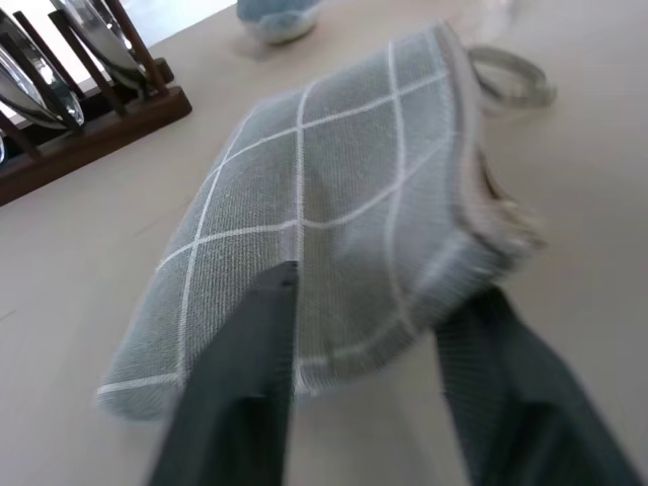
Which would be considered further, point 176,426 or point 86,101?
point 86,101

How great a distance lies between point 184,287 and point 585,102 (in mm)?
206

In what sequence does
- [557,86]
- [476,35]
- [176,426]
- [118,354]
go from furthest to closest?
[476,35], [557,86], [118,354], [176,426]

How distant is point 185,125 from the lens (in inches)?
13.05

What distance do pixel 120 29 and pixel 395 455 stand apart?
0.359 meters

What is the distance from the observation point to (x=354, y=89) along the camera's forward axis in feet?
0.551

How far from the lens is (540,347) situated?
0.218ft

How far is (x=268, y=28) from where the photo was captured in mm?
368

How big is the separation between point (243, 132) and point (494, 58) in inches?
6.71

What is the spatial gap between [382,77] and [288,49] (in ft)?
0.857

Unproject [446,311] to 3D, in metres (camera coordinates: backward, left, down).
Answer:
(-0.077, -0.023, 0.013)

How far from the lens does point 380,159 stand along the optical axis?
0.135 meters

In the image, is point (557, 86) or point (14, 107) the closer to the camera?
point (557, 86)

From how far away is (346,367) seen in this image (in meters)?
0.100

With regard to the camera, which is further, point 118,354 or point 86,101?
point 86,101

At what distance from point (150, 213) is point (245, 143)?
10.0 centimetres

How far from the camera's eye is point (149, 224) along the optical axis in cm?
23.8

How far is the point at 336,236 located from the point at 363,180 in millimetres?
22

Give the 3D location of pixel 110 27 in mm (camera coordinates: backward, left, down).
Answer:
(-309, 167, -171)

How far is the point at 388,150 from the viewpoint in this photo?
0.134 metres

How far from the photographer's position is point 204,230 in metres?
0.148

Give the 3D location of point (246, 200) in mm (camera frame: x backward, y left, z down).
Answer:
(-147, 28, -16)

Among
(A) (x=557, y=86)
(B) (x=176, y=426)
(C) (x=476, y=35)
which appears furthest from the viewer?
(C) (x=476, y=35)
